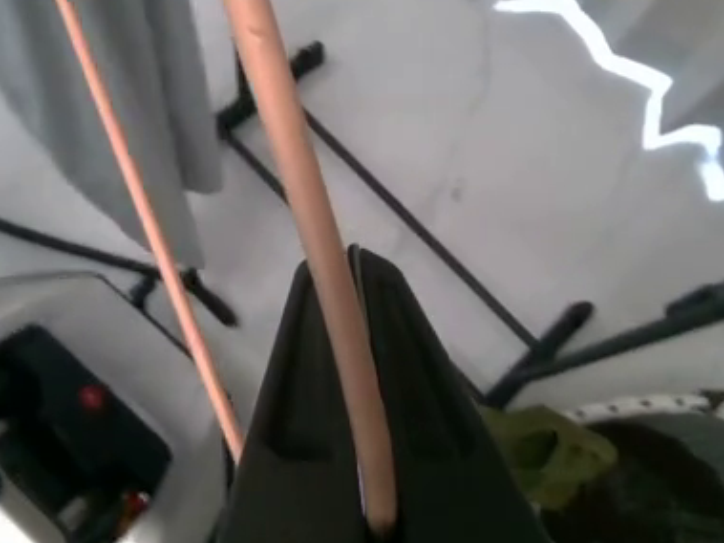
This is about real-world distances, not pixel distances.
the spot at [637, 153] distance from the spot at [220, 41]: 0.88 m
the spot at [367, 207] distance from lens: 1.20 m
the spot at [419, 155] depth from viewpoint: 1.25 m
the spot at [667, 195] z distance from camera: 1.31 m
